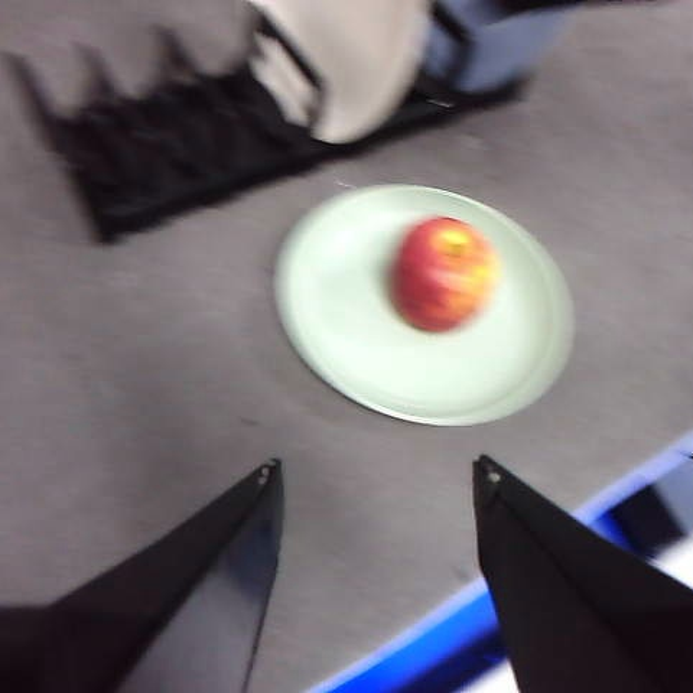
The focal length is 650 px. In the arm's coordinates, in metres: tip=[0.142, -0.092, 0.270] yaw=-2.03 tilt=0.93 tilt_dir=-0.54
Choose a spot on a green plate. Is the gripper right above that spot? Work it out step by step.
Green plate: at (472, 374)
Spot straight below the gripper: (329, 664)
Offset right in the image ≈ 0.093 m
Offset up in the image ≈ 0.181 m
Image right, in the arm's axes = (cos(yaw), sin(yaw)) = (cos(-2.03), sin(-2.03)) = (-0.443, -0.896)
Image up, in the arm's axes = (-sin(yaw), cos(yaw)) = (0.896, -0.443)
Move = offset right × image right + offset up × image up = 0.093 × (-0.443, -0.896) + 0.181 × (0.896, -0.443) = (0.121, -0.164) m
Target = tip + move = (0.142, -0.092) + (0.121, -0.164) = (0.263, -0.256) m
Distance to move = √(0.121² + (-0.164)²) = 0.204 m
Lined up (within 0.02 m)? 0.204 ≥ 0.02, so no
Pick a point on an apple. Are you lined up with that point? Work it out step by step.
Apple: at (446, 267)
Spot straight below the gripper: (329, 664)
Offset right in the image ≈ 0.068 m
Offset up in the image ≈ 0.229 m
Image right, in the arm's axes = (cos(yaw), sin(yaw)) = (cos(-2.03), sin(-2.03)) = (-0.443, -0.896)
Image up, in the arm's axes = (-sin(yaw), cos(yaw)) = (0.896, -0.443)
Move = offset right × image right + offset up × image up = 0.068 × (-0.443, -0.896) + 0.229 × (0.896, -0.443) = (0.175, -0.162) m
Target = tip + move = (0.142, -0.092) + (0.175, -0.162) = (0.317, -0.254) m
Distance to move = √(0.175² + (-0.162)²) = 0.238 m
Lined up (within 0.02 m)? 0.238 ≥ 0.02, so no
